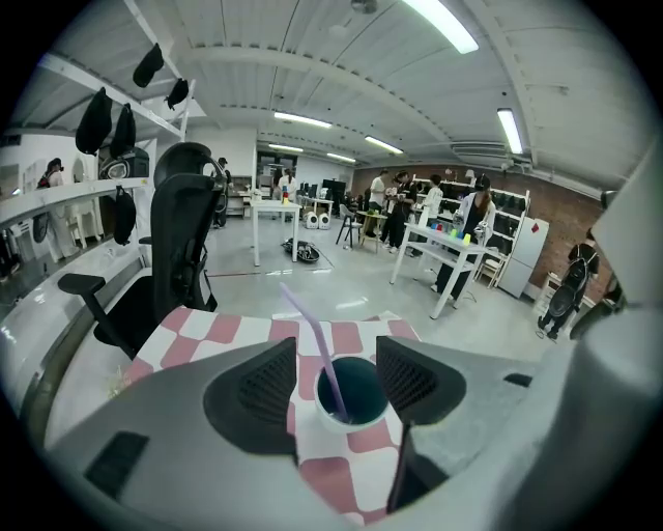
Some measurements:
* **the spot at pixel (299, 183) depth (from camera):** 5.25 m.
* **distance the spot at pixel (299, 183) to the spot at pixel (241, 142):** 2.38 m.
* **the spot at pixel (448, 198) depth:** 3.08 m.
* **distance camera to the spot at pixel (241, 142):** 3.30 m.
